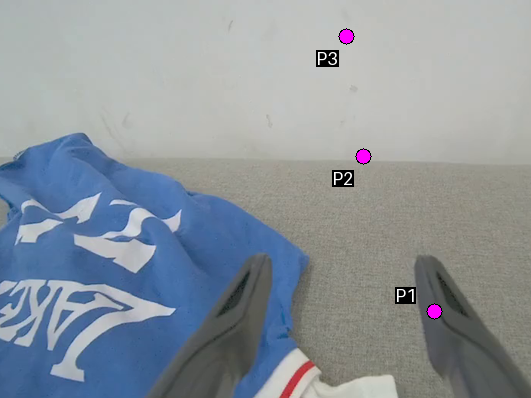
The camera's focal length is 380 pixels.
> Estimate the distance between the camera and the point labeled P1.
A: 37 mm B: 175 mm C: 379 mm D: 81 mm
D: 81 mm
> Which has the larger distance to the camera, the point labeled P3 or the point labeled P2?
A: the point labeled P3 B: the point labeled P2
B: the point labeled P2
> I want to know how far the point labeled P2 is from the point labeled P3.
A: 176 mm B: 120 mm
A: 176 mm
